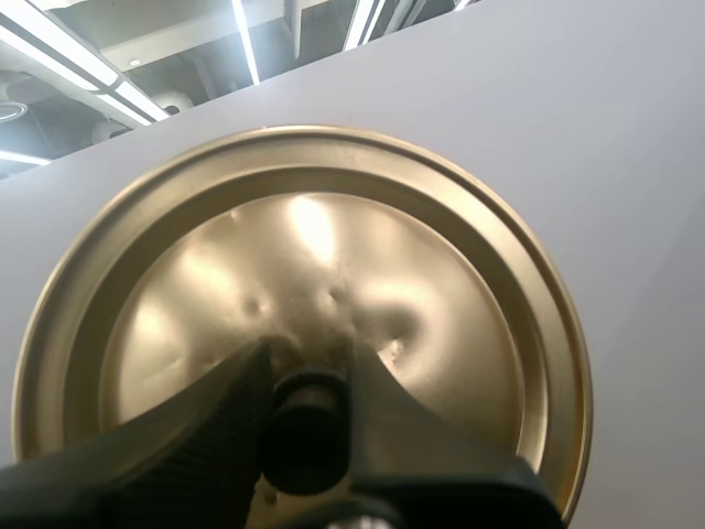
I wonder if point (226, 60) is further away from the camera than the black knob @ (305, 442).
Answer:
yes
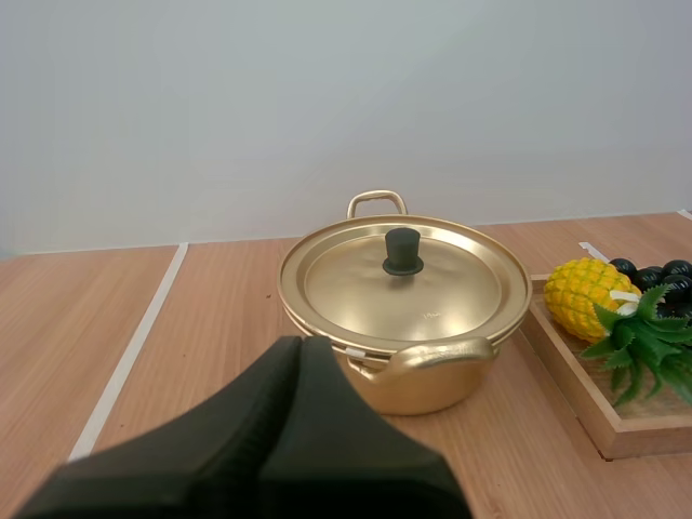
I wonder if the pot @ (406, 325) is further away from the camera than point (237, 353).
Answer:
no
